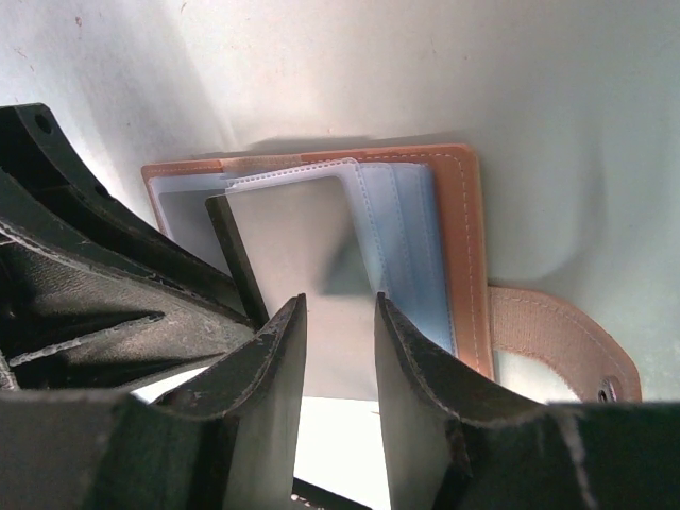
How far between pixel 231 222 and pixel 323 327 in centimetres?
5.2

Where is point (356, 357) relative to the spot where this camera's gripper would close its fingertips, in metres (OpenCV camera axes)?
(0.006, 0.021, 0.021)

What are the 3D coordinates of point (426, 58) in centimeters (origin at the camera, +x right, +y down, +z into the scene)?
(2.2, -5.0, 11.6)

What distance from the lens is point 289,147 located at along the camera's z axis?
156mm

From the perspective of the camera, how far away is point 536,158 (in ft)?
0.36

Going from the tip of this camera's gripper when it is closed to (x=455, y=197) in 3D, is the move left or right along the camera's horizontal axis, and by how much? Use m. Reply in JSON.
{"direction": "right", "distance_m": 0.031}

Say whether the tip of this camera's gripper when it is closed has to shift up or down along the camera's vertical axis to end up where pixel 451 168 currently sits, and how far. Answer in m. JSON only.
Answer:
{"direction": "up", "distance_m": 0.040}

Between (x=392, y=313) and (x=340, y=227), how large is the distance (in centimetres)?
3.6

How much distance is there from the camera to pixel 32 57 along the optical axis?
23.9 cm

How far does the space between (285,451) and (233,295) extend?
0.314 ft

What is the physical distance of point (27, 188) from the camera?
163mm

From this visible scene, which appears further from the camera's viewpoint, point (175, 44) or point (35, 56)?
point (35, 56)

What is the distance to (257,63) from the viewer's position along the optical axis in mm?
150

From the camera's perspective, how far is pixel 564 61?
98 millimetres

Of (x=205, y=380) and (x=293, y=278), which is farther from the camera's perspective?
(x=293, y=278)

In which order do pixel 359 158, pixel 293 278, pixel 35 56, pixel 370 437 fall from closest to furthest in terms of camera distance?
pixel 359 158, pixel 293 278, pixel 370 437, pixel 35 56

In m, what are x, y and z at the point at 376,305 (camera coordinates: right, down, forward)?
(0.011, 0.016, 0.141)

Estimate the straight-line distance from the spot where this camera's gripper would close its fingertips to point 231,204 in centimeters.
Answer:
5.5

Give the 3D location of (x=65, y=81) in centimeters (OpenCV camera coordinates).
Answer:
(-13.7, -8.7, 22.8)

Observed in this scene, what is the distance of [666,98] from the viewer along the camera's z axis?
9.0 centimetres

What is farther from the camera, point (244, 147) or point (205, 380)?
point (244, 147)

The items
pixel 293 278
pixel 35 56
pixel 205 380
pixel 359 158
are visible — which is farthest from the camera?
pixel 35 56

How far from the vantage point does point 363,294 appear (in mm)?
154

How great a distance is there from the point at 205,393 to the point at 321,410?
14.6 centimetres

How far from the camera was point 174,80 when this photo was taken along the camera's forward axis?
17.8 centimetres

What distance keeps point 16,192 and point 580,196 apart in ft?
0.54

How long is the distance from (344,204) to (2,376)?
12.5cm
